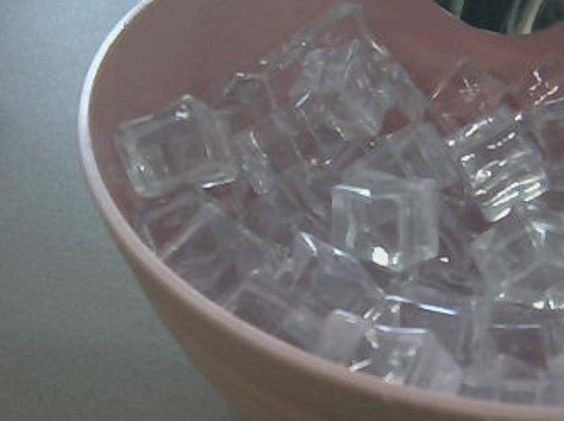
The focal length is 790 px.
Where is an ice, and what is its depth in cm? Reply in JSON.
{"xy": [175, 147], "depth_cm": 20.4}
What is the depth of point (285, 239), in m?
0.207
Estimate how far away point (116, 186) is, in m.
0.183
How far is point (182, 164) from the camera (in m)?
0.204
